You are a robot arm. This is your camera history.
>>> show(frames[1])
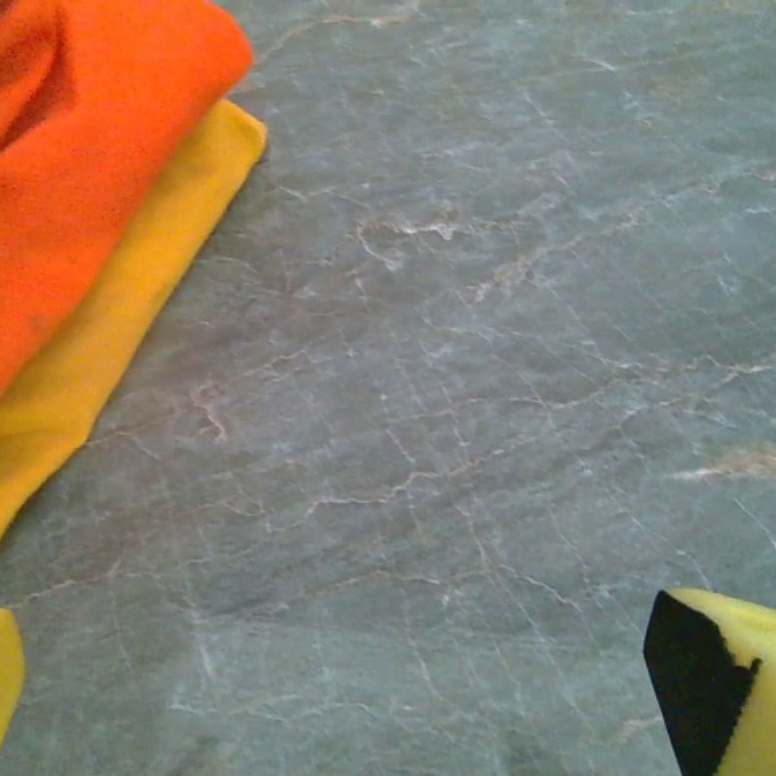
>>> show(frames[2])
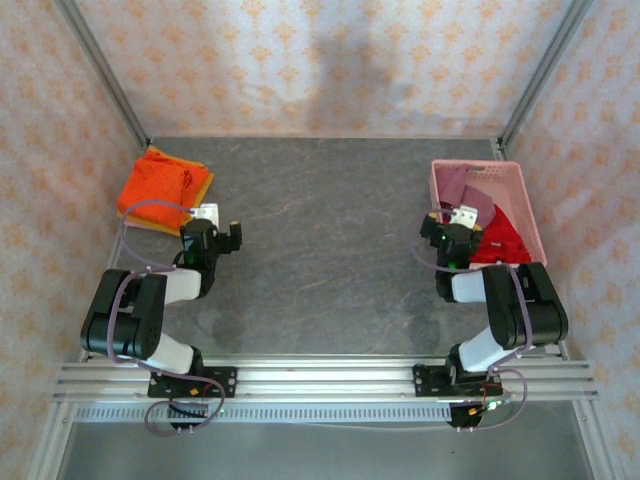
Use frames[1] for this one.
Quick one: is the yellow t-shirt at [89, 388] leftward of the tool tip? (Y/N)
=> Y
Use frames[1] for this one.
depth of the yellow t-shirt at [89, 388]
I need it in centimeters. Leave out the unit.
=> 19.2
